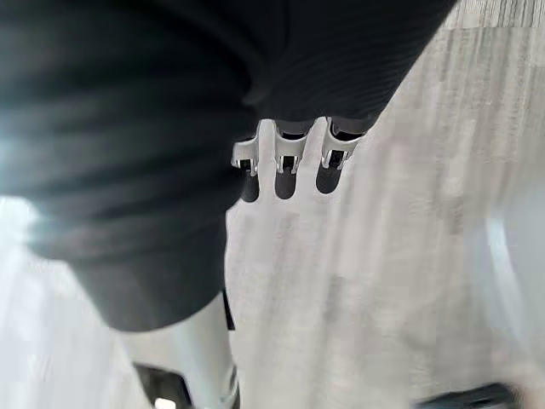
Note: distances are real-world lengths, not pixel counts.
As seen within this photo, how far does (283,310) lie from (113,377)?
67.6 cm

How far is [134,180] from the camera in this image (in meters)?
0.041

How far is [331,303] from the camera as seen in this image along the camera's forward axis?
0.587 meters

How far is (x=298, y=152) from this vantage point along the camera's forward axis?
160mm

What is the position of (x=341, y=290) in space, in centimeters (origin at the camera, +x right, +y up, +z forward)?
(17.0, -17.3, 58.0)

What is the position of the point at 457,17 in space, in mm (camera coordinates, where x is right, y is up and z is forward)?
(415, 427, 545)

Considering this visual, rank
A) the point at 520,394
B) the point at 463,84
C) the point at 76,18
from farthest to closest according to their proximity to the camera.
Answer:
the point at 463,84
the point at 520,394
the point at 76,18

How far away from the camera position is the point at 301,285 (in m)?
0.621

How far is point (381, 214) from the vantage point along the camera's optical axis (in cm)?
56.4

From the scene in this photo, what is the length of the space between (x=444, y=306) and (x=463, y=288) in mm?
50

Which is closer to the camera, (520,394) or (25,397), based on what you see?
(520,394)

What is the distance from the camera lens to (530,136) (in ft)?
1.545

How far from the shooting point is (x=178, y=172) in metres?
0.044

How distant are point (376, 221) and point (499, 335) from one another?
0.952 feet

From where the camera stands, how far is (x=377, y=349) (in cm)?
53.7

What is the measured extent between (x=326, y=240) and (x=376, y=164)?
0.207 m

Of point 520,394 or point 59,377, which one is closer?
point 520,394

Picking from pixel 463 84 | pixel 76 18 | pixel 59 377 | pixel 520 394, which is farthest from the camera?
pixel 59 377

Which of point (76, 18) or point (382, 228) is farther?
point (382, 228)

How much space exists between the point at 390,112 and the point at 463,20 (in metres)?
0.239

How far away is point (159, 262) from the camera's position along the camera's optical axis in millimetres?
48

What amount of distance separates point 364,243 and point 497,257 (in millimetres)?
233

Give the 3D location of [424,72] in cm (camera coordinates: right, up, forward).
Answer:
(34.8, 31.1, 56.0)
